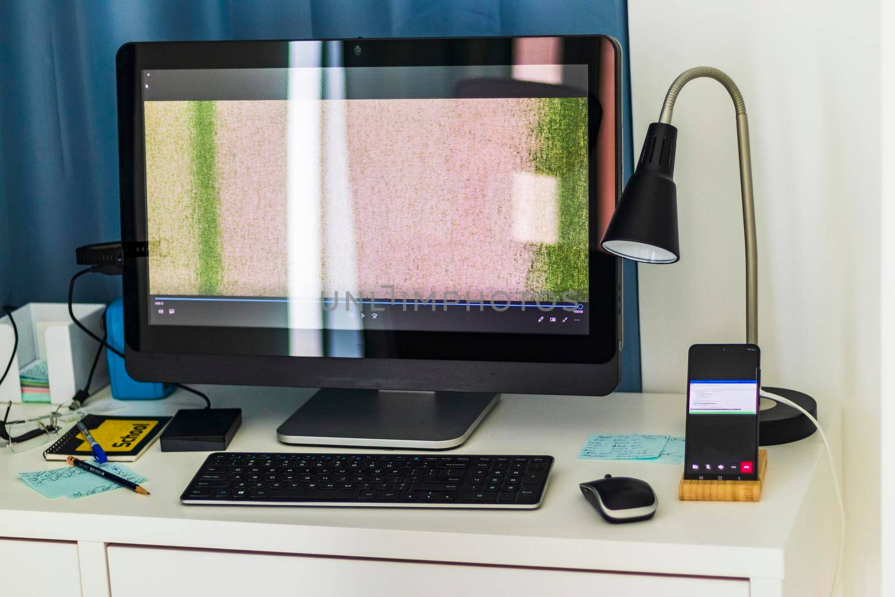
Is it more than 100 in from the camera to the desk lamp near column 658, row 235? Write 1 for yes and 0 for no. 0
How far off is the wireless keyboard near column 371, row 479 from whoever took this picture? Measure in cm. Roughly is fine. Roughly 142 cm.
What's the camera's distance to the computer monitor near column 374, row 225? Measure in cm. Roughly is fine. 156 cm, roughly.
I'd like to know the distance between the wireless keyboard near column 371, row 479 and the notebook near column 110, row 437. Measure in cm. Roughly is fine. Just about 37 cm.
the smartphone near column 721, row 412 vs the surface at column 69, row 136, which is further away The surface at column 69, row 136, by depth.
